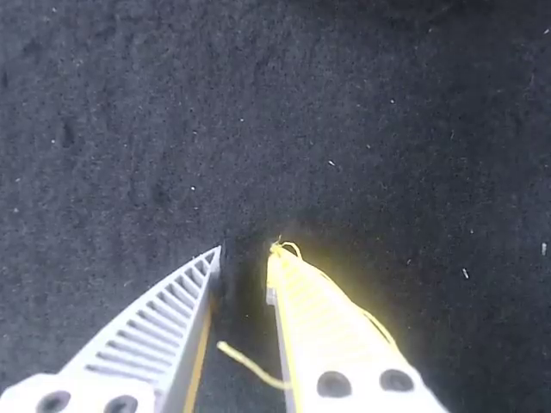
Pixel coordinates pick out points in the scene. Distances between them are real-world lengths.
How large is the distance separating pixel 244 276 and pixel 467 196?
8.3cm

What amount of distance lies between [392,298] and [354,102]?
0.229ft

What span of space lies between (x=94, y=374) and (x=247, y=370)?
7.0 centimetres

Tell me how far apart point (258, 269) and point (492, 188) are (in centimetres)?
8.6

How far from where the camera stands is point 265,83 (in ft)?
0.46

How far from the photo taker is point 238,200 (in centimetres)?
13.7

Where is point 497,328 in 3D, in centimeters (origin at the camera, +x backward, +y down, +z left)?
(-13.4, 4.3, -7.9)

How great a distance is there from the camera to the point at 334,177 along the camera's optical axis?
137 millimetres

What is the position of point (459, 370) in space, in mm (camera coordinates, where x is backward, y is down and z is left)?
(-134, 58, -66)

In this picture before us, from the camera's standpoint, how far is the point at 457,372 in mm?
134

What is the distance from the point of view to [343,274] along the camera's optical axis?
0.14m

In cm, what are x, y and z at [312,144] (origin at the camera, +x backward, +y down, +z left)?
(-13.8, -2.0, -1.6)

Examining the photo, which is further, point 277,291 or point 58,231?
point 58,231

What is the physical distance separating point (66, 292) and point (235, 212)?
6.5 cm

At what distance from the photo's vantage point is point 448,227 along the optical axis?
136 millimetres

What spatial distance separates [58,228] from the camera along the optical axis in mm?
137

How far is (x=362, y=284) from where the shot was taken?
0.444ft

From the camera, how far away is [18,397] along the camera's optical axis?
6.8cm

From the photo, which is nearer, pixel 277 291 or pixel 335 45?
pixel 277 291

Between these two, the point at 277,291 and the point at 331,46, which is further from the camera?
the point at 331,46

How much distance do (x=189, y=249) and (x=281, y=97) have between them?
0.06 meters
